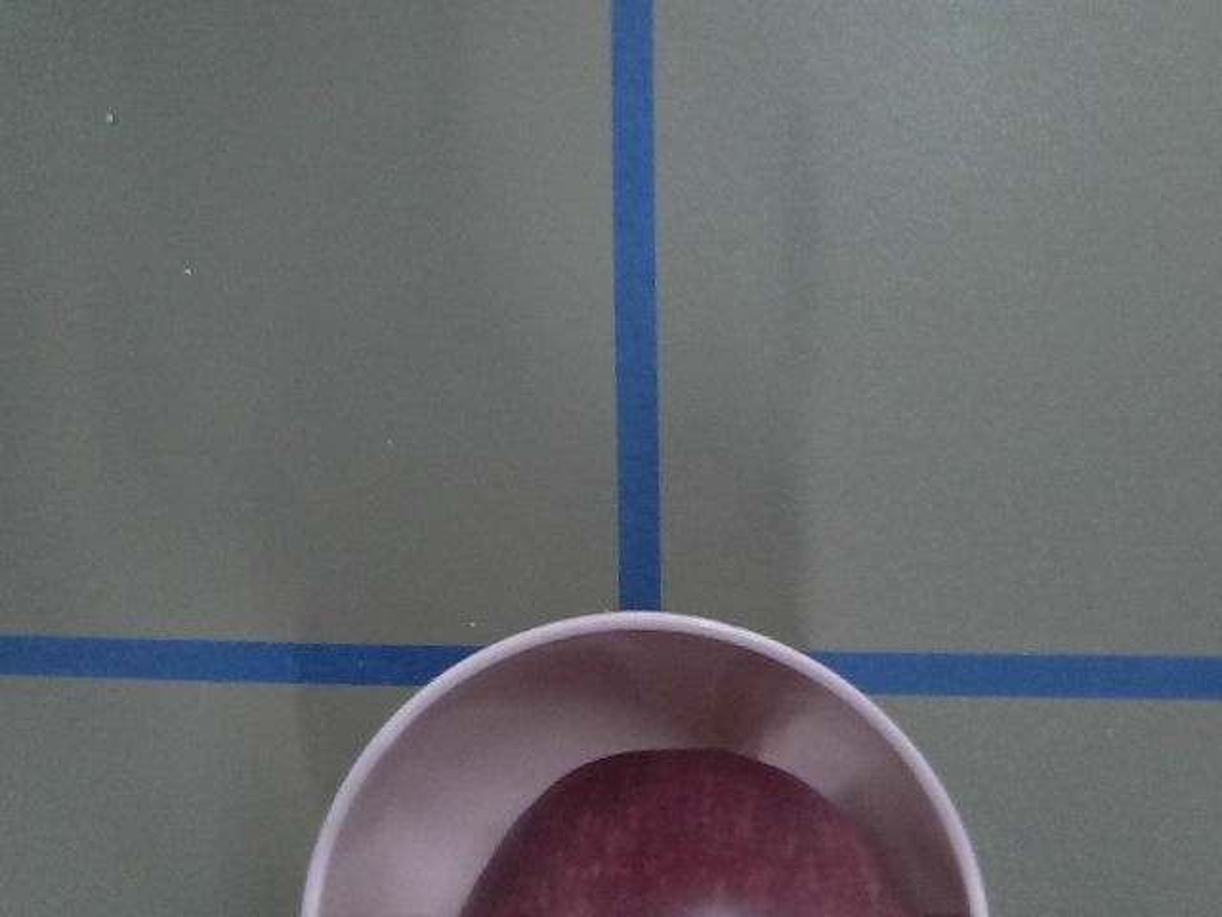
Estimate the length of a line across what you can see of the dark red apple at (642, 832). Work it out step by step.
True span ≈ 6.9 cm
Edge pixels: (506, 832), (860, 832)
Span in the image = 860 − 506 = 354 px
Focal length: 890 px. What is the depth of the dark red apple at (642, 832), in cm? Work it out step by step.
Distance from the camera = focal length × true span ÷ span in the image = 890 × 6.9 ÷ 354 = 17.3 cm
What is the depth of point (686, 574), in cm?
21.2
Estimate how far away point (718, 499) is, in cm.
21.1
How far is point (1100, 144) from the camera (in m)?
0.20
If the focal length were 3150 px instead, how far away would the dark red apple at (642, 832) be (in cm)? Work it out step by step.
Distance from the camera = focal length × true span ÷ span in the image = 3150 × 6.9 ÷ 354 = 61.4 cm
